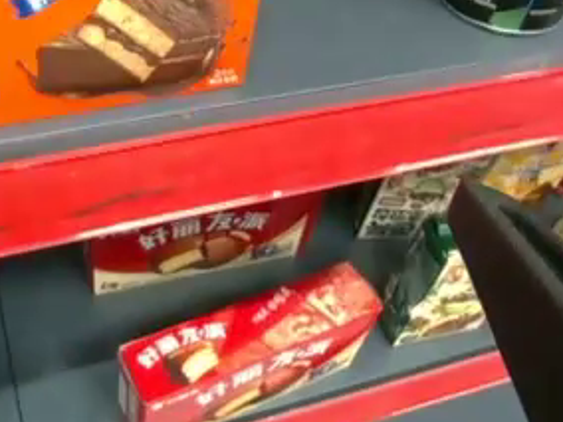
| the spot at column 381, row 82 distance to camera | 33.2 centimetres |
| estimated depth of the spot at column 312, row 80 | 32.1 centimetres |
| sensor-to-spot at column 68, row 220 distance | 28.4 centimetres |
